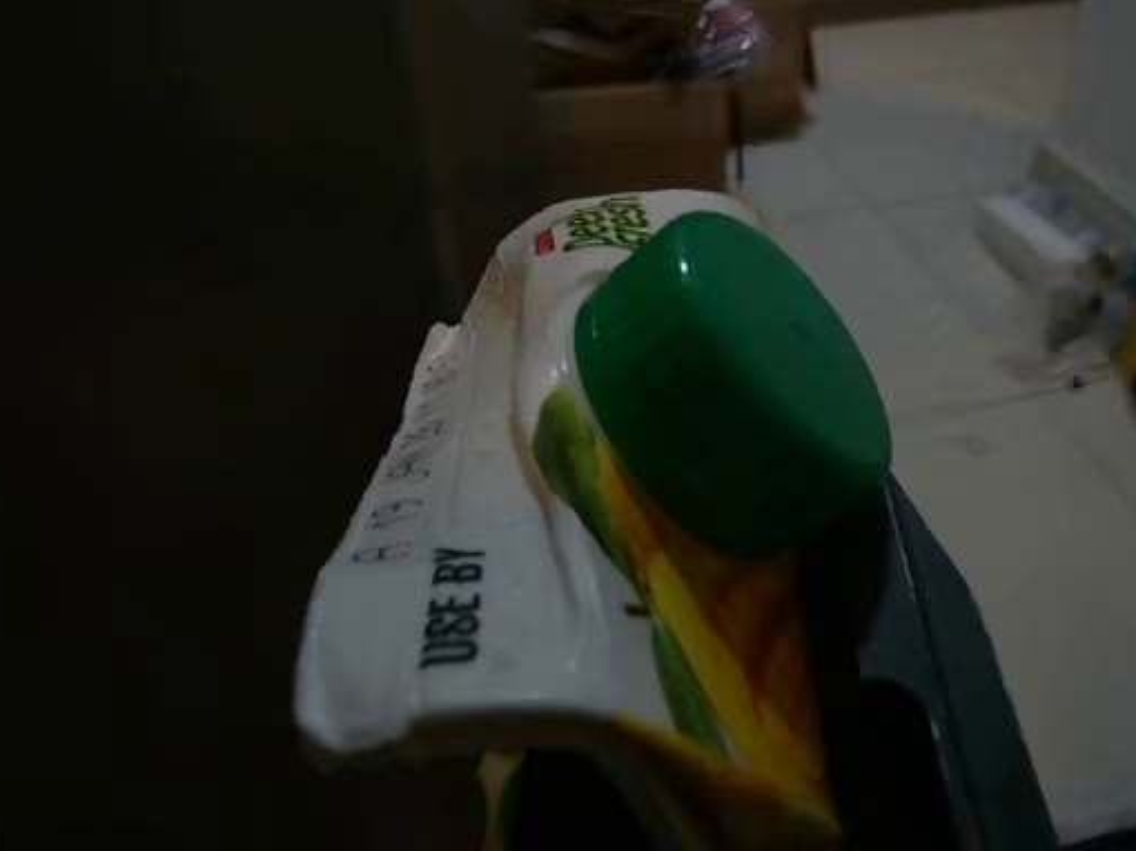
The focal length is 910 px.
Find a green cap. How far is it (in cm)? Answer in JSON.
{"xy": [733, 395], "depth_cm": 6.7}
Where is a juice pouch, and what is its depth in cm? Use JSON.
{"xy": [511, 600], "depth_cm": 6.3}
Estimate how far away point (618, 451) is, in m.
0.069
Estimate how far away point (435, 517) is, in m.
0.067
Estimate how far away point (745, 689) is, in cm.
6.5
